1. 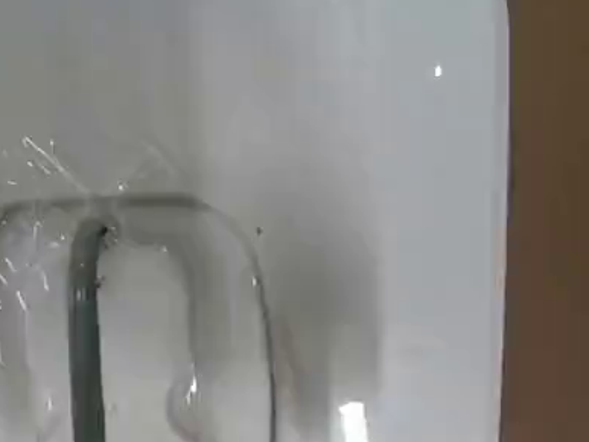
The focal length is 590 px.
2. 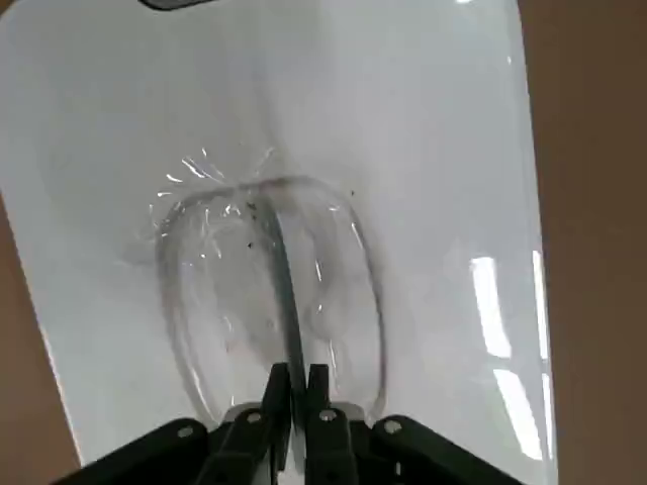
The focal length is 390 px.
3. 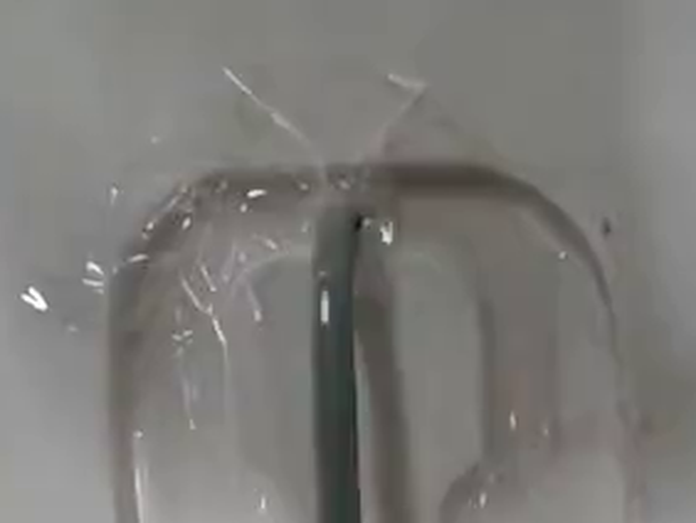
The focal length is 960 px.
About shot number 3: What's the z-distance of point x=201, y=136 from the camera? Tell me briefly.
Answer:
Close to 178 mm.
